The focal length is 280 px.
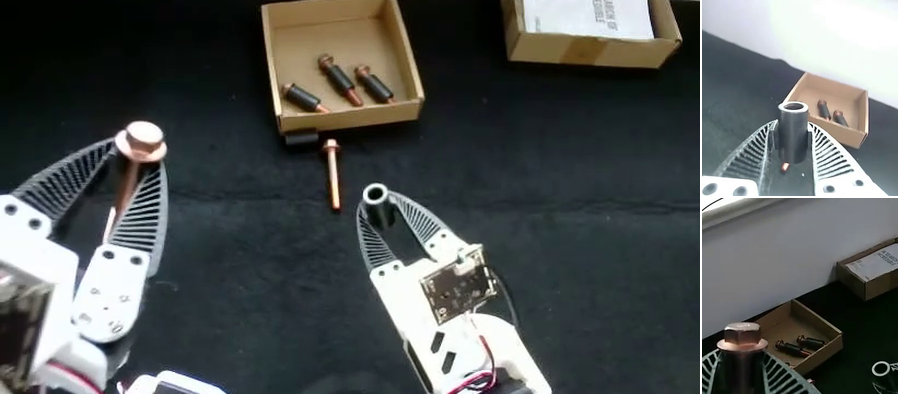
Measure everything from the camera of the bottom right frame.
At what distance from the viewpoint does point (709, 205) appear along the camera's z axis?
45.4 centimetres

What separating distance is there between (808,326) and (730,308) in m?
0.171

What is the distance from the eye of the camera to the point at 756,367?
4.59 inches

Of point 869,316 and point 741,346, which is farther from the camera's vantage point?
point 869,316

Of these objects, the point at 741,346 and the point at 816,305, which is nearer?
the point at 741,346

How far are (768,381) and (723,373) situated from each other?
0.025 meters

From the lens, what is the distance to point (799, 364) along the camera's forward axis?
1.578ft

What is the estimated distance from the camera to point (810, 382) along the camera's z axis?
18.80 inches

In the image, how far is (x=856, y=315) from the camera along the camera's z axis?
604 mm

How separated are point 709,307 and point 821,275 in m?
0.266

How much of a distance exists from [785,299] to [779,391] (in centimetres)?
54.4

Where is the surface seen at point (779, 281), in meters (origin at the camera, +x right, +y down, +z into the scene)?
(-0.044, -0.032, 0.603)

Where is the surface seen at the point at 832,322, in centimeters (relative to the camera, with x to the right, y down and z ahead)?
(6.9, 5.5, 59.6)

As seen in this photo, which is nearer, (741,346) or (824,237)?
(741,346)

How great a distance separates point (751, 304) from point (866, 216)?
30.8 centimetres

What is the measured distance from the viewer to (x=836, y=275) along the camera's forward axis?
673 mm

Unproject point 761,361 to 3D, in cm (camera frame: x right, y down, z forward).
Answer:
(-1.6, 2.8, 11.5)

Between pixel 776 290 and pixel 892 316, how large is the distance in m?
0.244

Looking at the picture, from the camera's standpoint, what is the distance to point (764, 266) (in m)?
0.566

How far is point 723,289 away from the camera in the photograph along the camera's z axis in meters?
0.543

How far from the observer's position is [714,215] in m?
0.448
